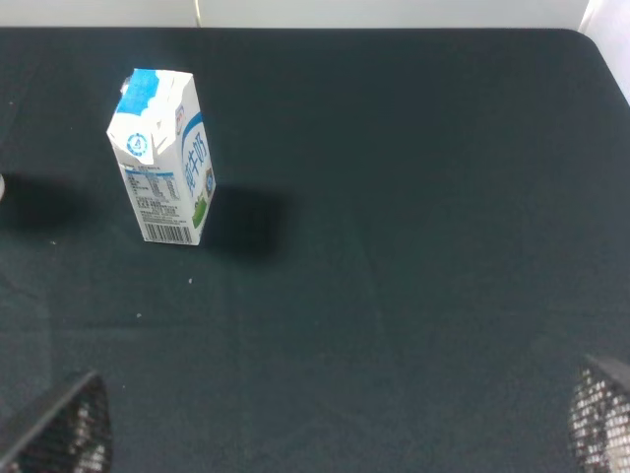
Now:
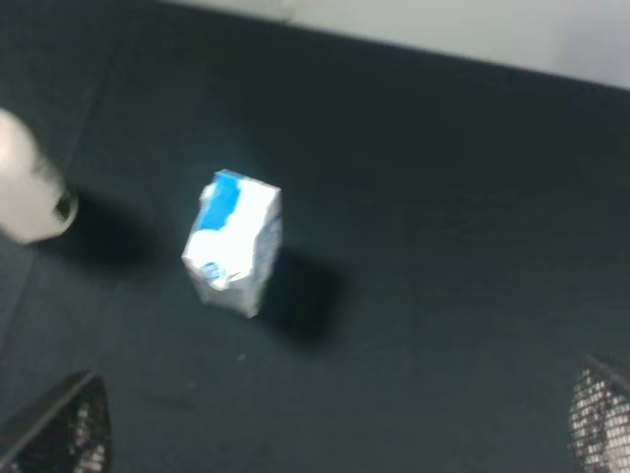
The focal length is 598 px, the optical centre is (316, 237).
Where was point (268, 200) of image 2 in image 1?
[185, 81]
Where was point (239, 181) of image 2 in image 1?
[156, 71]
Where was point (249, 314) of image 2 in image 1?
[194, 239]
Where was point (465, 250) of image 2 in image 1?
[396, 162]
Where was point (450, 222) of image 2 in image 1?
[377, 144]
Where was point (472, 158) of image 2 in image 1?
[385, 98]
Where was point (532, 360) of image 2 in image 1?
[485, 234]
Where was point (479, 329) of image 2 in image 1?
[428, 218]
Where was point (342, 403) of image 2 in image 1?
[305, 300]
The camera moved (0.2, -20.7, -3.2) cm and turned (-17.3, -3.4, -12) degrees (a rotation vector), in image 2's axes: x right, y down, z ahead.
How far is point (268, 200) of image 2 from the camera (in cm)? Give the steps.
In image 1: (185, 81)
Lens distortion: small
Without the rotation = (185, 81) rotated by (17.3, 3.4, 12) degrees = (266, -156)
Shift in y = -156 - 200 = -356 px
Pixels from centre = -156 - 237 = -393 px
Depth = (focal length × move down - pixels from centre × move ahead) / shift = (598 × (-20.7) - (-393) × (-3.2)) / (-356) = (-12378.6 - 1257.6) / (-356) = -13636.2 / (-356) = 38.3 cm
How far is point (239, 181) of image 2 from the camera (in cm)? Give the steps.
In image 1: (156, 71)
Lens distortion: small
Without the rotation = (156, 71) rotated by (17.3, 3.4, 12) degrees = (236, -176)
Shift in y = -176 - 181 = -357 px
Pixels from centre = -176 - 237 = -413 px
Depth = (focal length × move down - pixels from centre × move ahead) / shift = (598 × (-20.7) - (-413) × (-3.2)) / (-357) = (-12378.6 - 1321.6) / (-357) = -13700.2 / (-357) = 38.4 cm
